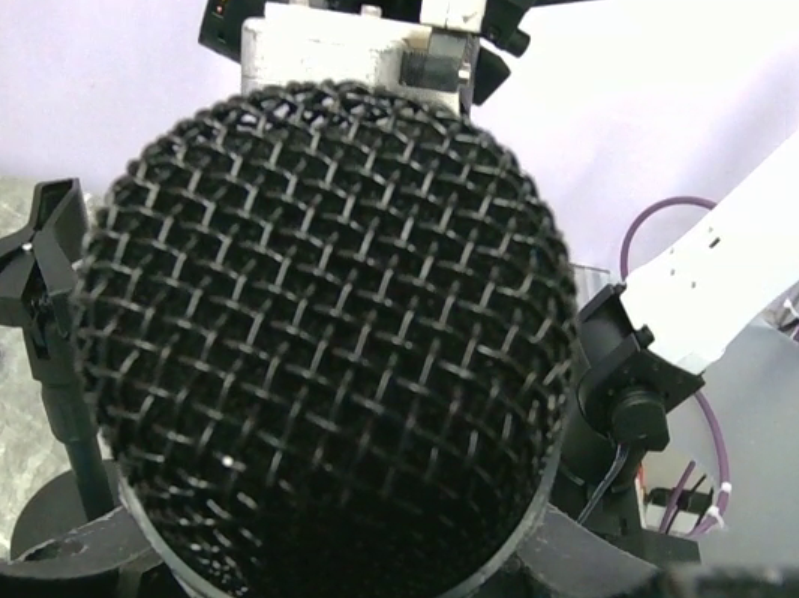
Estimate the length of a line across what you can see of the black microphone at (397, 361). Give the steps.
True span ≈ 5.4 cm
Edges: (80, 361), (570, 361)
Span in pixels = 570 - 80 = 490 px
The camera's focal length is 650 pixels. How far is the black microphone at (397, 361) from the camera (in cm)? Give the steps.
Distance = focal length · true span / span in pixels = 650 · 5.4 / 490 = 7.2 cm
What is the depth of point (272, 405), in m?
0.07
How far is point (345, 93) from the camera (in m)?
0.07
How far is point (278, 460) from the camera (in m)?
0.07
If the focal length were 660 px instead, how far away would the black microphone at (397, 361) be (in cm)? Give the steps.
Distance = focal length · true span / span in pixels = 660 · 5.4 / 490 = 7.3 cm
